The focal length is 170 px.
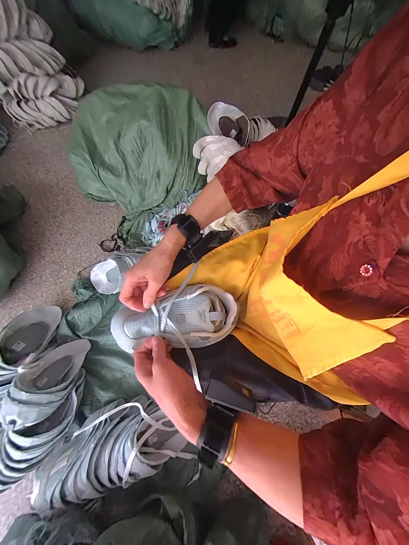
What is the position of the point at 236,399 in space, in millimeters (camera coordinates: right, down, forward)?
(43, 171, 233)

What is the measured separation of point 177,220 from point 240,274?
0.557 ft

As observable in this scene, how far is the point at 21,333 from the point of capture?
2.196ft

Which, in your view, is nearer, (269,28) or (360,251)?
(360,251)

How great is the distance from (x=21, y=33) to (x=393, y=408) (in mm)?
1829

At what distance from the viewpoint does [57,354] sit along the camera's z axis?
2.188ft

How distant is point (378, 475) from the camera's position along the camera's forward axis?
6.42 inches

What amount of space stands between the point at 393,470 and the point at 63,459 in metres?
0.794

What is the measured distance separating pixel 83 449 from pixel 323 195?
0.880 meters

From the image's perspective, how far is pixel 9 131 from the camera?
1.142 m

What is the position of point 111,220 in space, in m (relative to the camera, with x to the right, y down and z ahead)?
(-0.494, -0.274, 0.922)

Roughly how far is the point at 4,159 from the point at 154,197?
1.096 m

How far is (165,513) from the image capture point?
1.616ft

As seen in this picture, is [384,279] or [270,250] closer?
[384,279]

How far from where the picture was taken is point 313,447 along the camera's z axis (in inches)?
8.14

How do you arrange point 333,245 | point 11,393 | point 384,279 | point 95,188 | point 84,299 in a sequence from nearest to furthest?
point 384,279
point 333,245
point 11,393
point 84,299
point 95,188

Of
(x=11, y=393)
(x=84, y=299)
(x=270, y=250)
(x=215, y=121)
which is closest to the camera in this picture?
(x=270, y=250)

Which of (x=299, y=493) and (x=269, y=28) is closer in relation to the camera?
(x=299, y=493)

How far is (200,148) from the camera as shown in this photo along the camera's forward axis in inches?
27.14

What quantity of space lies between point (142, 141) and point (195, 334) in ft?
2.686

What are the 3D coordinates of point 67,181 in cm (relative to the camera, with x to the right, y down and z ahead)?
(-79.7, -53.1, 101.2)

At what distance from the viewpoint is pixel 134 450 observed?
19.73 inches

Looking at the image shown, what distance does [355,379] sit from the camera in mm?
200
